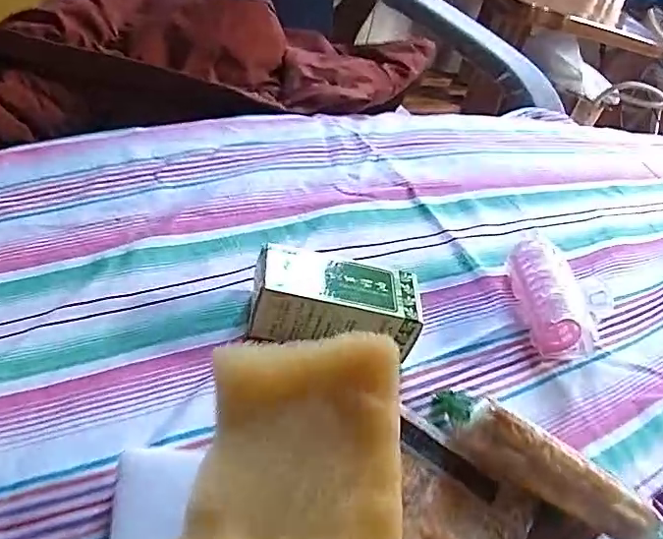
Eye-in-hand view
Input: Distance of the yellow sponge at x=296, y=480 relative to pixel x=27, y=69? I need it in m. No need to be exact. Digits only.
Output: 0.39
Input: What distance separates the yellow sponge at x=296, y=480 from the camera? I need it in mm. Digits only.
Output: 136
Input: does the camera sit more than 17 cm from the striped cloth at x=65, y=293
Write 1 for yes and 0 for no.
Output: 1
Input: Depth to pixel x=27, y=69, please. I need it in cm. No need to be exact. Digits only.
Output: 39
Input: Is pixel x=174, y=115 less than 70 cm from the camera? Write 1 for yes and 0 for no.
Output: 1
